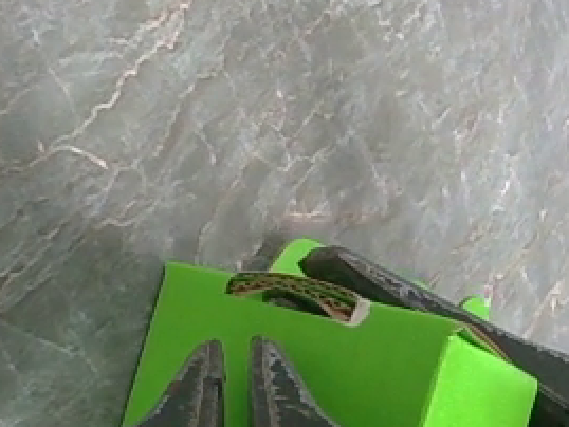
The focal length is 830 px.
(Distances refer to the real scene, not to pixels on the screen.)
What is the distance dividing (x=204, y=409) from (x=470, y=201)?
7.81 inches

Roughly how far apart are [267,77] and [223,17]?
0.020m

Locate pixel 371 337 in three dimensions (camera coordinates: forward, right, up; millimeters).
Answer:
(137, 14, -20)

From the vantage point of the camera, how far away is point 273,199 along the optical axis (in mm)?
211

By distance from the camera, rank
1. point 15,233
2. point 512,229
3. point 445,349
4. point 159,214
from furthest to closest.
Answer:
1. point 512,229
2. point 159,214
3. point 15,233
4. point 445,349

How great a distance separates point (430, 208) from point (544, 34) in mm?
98

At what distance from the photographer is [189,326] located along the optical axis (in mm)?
172

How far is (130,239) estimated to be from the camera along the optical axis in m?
0.176

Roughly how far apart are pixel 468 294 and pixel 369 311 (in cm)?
16.9

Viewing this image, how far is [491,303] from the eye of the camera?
31.5cm

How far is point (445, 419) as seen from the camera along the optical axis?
12.7 cm

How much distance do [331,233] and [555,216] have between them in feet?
0.512

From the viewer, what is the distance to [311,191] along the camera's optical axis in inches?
8.77

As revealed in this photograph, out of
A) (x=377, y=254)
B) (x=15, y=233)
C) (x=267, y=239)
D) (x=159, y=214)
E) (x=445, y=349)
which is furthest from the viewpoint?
(x=377, y=254)

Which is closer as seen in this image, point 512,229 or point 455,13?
point 455,13

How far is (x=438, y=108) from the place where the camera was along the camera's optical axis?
26.9 centimetres

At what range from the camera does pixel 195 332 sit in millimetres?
170

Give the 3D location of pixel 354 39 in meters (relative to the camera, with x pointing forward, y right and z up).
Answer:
(0.230, 0.019, 0.047)

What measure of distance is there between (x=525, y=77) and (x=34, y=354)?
0.725 feet

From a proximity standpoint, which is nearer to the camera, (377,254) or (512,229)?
(377,254)

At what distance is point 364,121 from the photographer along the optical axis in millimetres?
238

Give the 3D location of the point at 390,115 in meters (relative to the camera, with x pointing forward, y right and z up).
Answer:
(0.248, 0.031, 0.029)

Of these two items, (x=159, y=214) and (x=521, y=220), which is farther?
(x=521, y=220)
